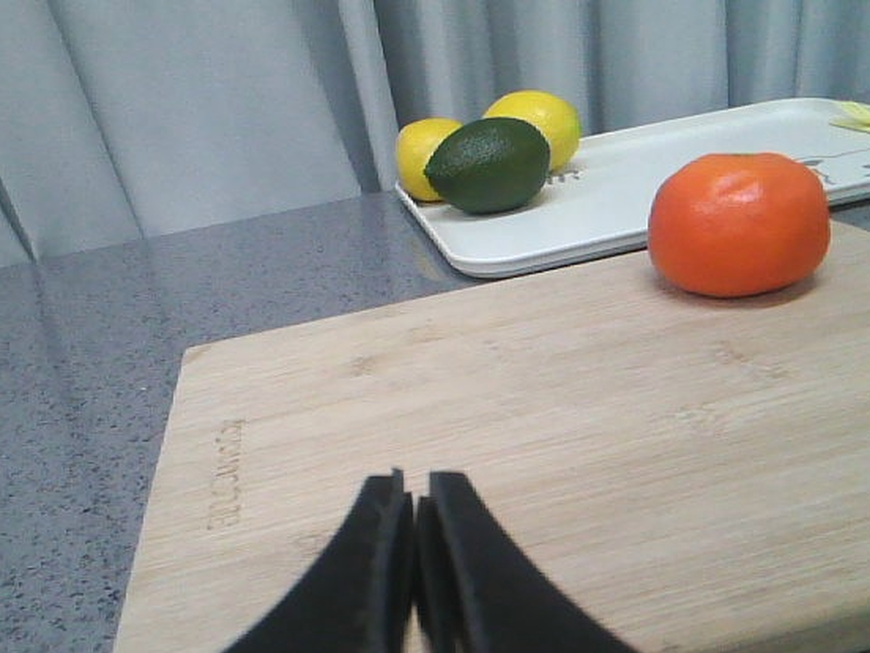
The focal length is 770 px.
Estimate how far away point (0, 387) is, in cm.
40.6
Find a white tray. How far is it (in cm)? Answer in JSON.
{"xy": [590, 212], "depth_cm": 51.2}
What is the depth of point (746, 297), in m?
0.325
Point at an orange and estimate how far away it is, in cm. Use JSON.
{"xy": [736, 221], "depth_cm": 30.1}
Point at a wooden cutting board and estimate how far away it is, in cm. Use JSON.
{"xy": [702, 461], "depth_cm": 22.6}
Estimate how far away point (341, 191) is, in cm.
67.6
